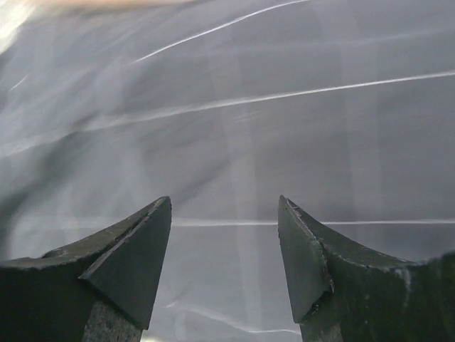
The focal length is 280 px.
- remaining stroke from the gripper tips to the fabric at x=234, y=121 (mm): 91
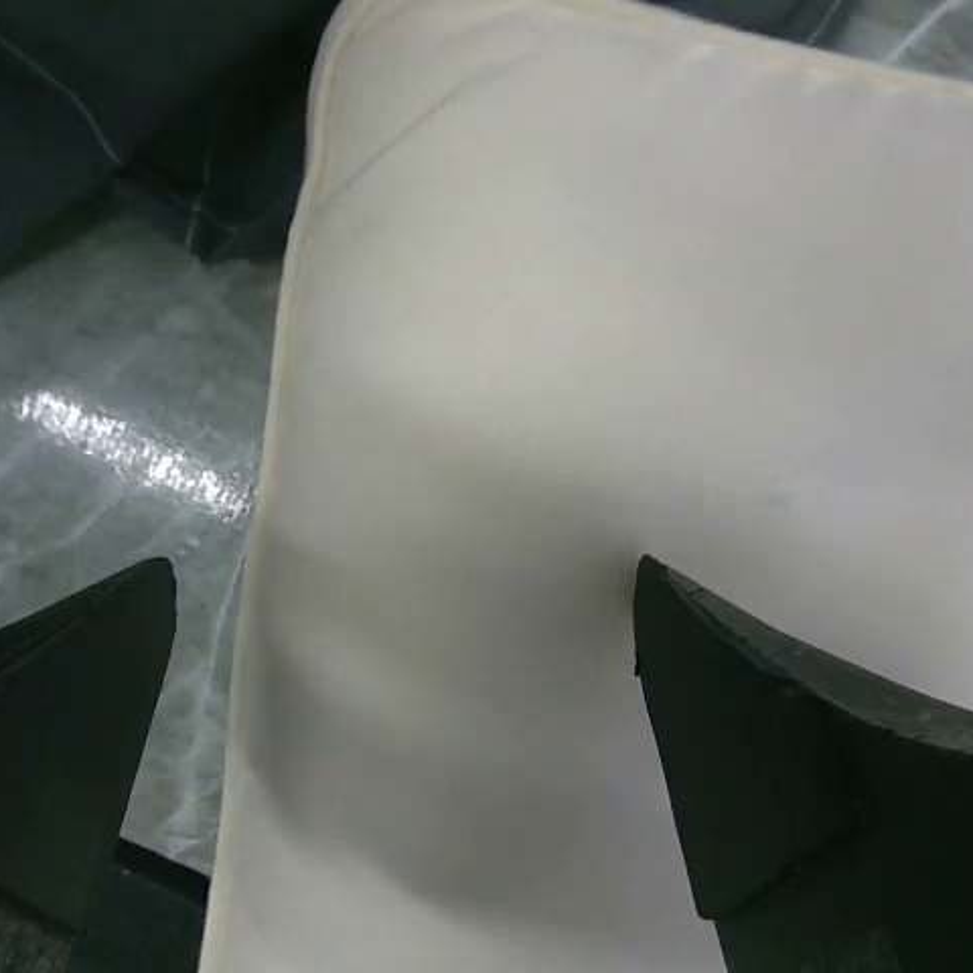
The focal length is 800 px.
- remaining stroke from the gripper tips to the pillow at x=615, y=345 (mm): 43
